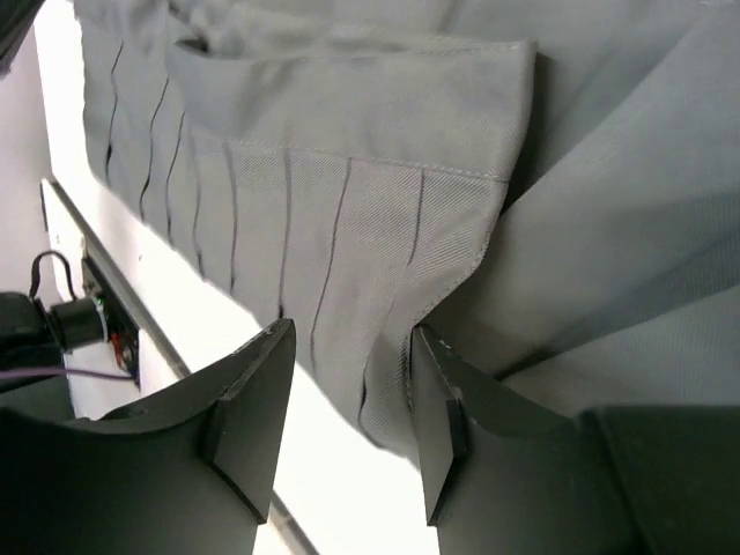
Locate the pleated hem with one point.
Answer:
[347,208]

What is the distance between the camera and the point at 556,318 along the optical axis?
0.449ft

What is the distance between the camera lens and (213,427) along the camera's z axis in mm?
75

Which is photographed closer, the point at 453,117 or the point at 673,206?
the point at 673,206

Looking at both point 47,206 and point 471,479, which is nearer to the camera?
point 471,479

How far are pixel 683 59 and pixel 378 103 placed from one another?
10.2 centimetres

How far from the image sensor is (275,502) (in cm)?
36.8

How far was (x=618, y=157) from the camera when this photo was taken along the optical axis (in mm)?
118

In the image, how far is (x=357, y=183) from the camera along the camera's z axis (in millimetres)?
190

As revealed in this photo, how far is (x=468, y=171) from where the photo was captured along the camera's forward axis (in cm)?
15.1

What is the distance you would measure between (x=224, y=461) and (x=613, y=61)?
0.462 feet

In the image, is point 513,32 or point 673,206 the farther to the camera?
point 513,32

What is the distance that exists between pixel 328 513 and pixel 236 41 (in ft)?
1.003

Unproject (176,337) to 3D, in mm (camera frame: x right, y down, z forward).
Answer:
(-198, 54, 461)

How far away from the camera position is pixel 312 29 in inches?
7.95

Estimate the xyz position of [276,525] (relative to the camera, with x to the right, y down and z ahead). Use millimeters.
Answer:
(-77, 199, 371)

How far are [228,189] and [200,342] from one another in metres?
0.201

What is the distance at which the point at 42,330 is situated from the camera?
0.528 meters
